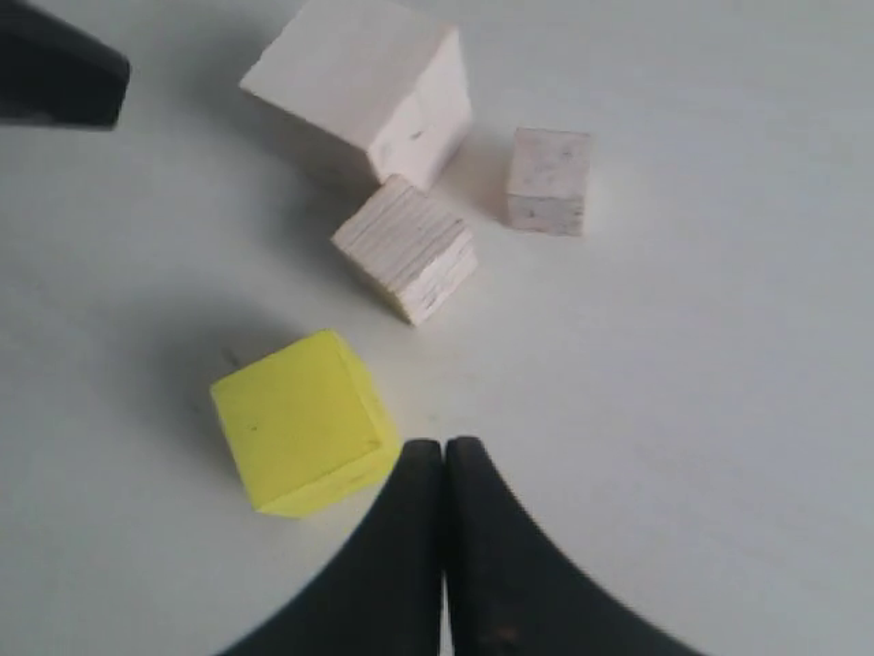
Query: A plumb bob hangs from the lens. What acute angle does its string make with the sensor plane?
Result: 70 degrees.
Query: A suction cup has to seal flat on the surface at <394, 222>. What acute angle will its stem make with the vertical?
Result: 2 degrees.
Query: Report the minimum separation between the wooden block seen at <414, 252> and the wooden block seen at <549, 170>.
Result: 2.7 cm.
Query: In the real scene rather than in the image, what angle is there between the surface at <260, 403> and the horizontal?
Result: 2 degrees.
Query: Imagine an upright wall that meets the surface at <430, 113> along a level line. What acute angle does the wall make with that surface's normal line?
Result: 89 degrees.
